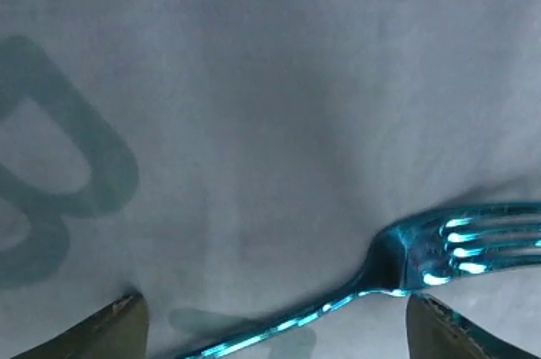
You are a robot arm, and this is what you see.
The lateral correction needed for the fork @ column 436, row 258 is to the right.
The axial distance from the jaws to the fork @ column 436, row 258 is 0.8 cm.
